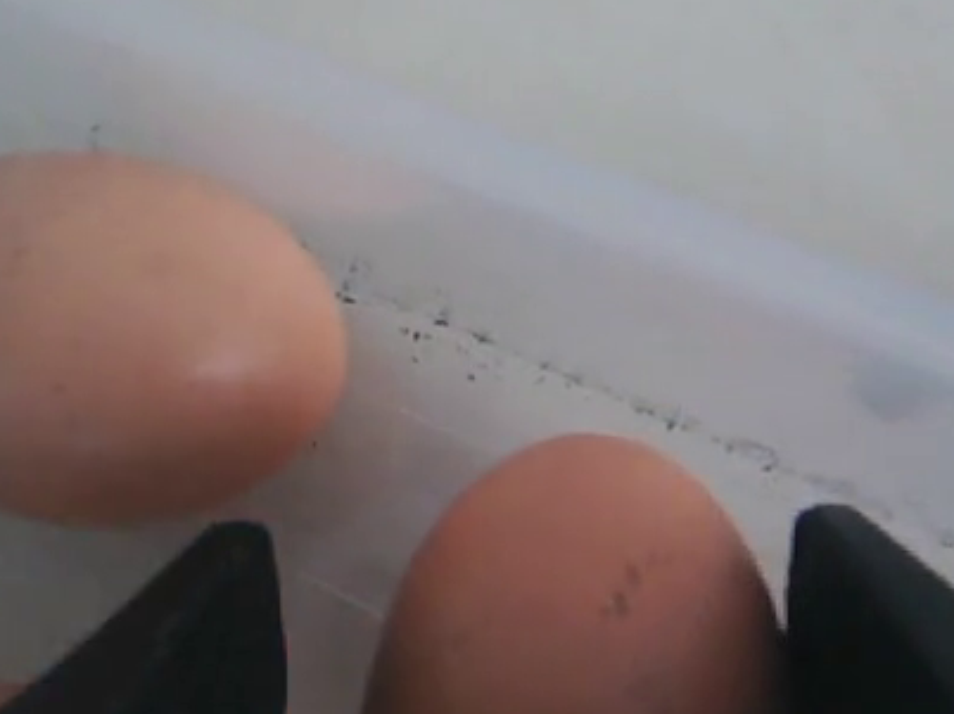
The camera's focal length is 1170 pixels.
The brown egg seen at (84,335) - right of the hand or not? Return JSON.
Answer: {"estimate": false}
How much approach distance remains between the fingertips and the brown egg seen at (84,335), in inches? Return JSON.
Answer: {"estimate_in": 0.5}
